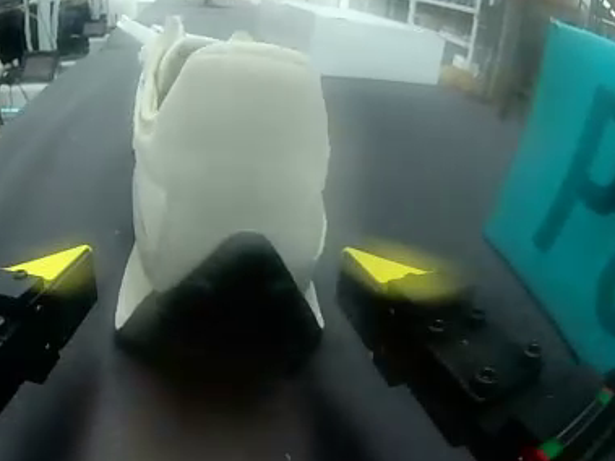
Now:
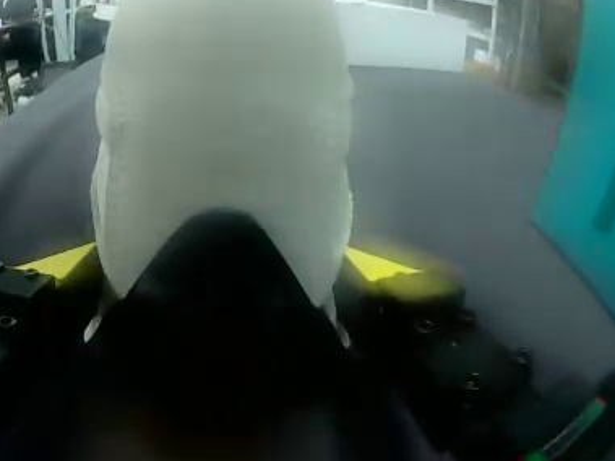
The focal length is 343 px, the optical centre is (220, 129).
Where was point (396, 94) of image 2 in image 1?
[372, 107]
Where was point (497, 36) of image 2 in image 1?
[477, 43]
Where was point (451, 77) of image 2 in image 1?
[426, 89]
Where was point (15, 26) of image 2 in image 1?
[0, 13]
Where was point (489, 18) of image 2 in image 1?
[469, 25]
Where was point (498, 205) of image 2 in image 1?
[456, 215]
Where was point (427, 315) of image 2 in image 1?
on the gripper
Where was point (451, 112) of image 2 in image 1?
[422, 126]
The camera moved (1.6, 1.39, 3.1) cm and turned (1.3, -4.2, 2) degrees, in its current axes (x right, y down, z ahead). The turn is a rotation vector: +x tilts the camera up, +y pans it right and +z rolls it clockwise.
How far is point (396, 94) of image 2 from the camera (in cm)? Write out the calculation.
Match in image 1: (372, 107)
Lens distortion: too large to triangulate
Depth ≈ 36.2 cm
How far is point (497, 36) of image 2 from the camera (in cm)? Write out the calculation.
Match in image 1: (477, 43)
Lens distortion: too large to triangulate
Depth ≈ 250.4 cm
